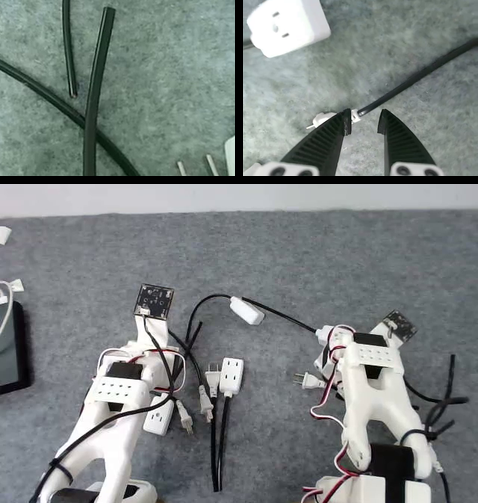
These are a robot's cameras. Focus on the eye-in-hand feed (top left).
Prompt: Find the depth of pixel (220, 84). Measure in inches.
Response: Roughly 6.8 inches

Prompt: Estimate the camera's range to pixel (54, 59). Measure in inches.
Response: Roughly 6.5 inches

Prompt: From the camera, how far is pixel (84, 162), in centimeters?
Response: Roughly 15.4 centimeters

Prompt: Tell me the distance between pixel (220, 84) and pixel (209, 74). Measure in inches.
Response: Roughly 0.2 inches

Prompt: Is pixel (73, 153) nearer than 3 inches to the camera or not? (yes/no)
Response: No

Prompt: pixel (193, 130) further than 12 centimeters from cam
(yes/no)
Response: Yes

